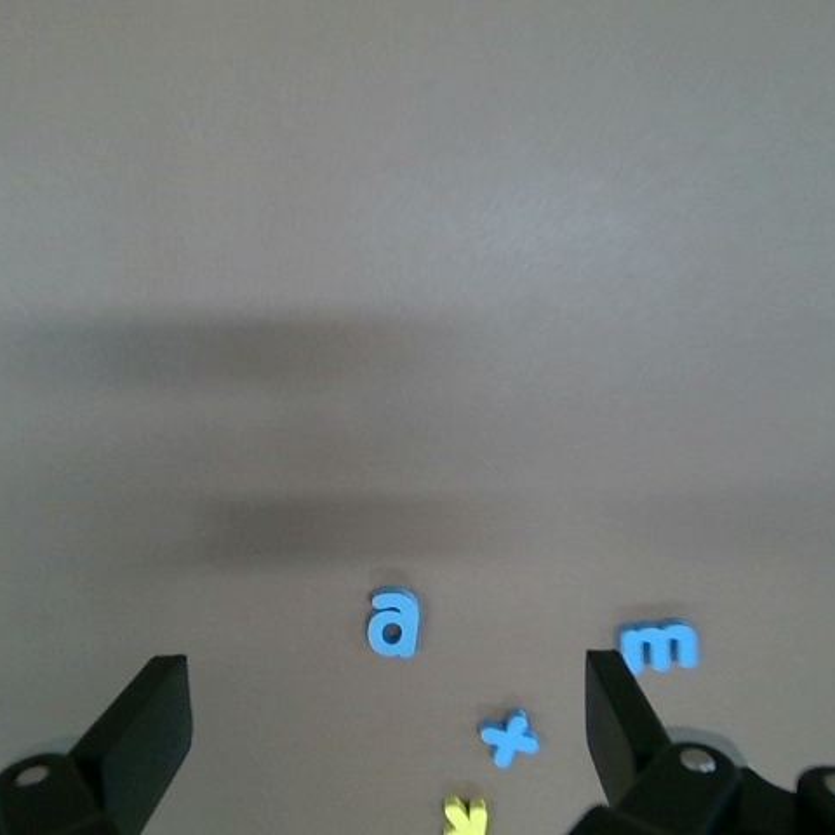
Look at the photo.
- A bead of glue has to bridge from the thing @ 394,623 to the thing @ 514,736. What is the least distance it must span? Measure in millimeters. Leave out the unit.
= 54
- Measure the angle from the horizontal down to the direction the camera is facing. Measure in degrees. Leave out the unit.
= 79
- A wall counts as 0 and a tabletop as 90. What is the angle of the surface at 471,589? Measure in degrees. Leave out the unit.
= 90
